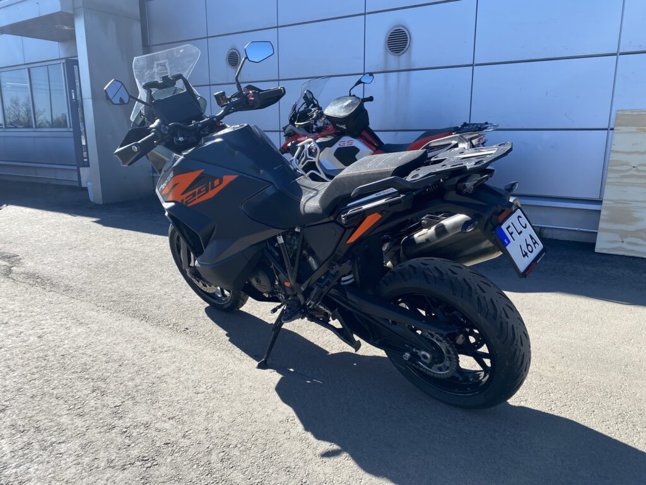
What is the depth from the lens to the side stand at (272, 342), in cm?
228.0
